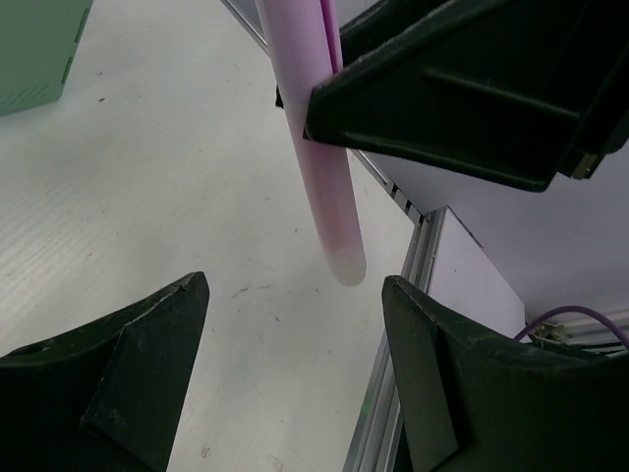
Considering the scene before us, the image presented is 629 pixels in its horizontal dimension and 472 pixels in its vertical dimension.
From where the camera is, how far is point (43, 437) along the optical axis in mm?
62

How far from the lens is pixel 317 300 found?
0.326 metres

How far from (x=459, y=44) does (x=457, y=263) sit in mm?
446

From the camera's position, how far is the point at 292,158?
367 mm

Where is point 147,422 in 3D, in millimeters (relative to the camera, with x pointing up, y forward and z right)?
(-46, 96, -40)

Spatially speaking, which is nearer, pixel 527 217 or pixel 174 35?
pixel 174 35

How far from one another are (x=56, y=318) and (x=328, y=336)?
0.196m

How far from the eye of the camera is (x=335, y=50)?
107 mm

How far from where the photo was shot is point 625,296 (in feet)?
1.752

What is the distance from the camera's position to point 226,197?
30.0 centimetres

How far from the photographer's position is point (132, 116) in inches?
10.61

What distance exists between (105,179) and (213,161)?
0.279 feet

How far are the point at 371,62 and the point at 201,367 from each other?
20.7 centimetres

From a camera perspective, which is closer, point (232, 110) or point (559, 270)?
point (232, 110)

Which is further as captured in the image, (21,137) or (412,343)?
(21,137)

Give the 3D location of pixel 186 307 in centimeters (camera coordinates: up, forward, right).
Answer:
(-2.2, 12.4, -3.9)

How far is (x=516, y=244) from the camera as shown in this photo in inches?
21.45

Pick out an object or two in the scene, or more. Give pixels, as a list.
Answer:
- metal rail (393,393)
